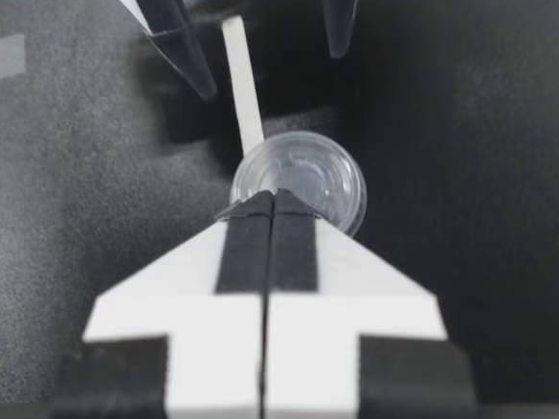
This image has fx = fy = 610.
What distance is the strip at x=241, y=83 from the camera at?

The depth is 25.5 cm.

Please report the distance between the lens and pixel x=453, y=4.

It's about 25.4 cm away.

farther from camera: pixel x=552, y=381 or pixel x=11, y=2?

The farther one is pixel x=11, y=2.

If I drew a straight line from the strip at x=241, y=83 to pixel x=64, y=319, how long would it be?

Roughly 11.9 cm in a straight line.

